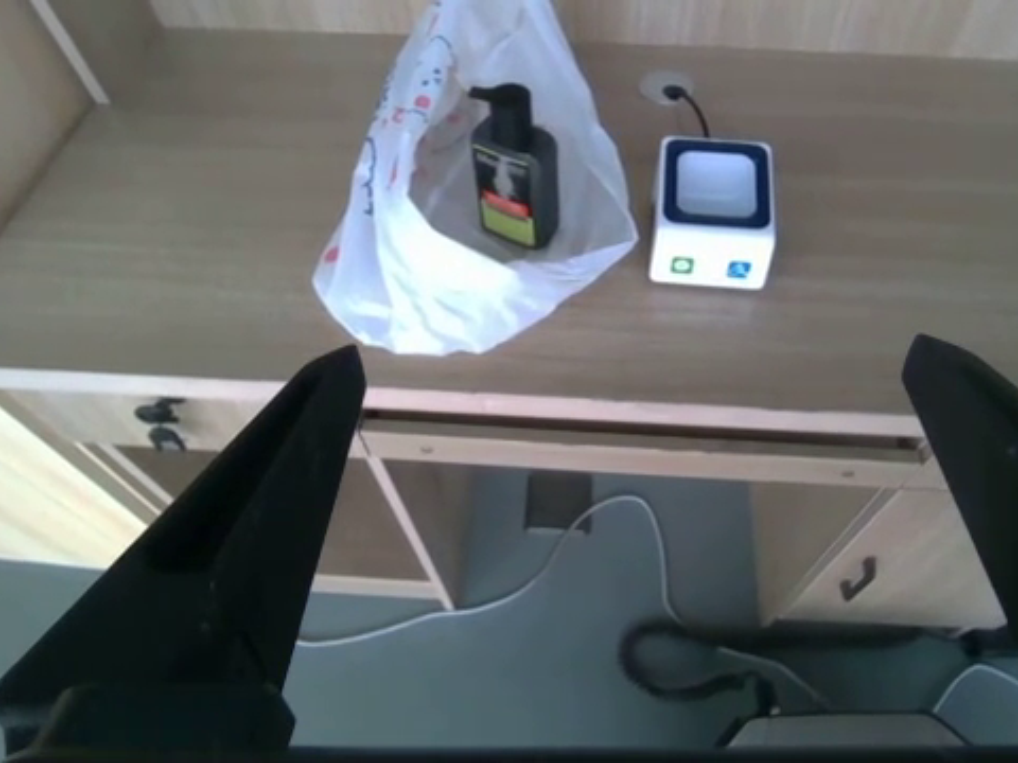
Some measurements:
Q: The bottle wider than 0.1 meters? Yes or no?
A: no
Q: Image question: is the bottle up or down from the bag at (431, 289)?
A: up
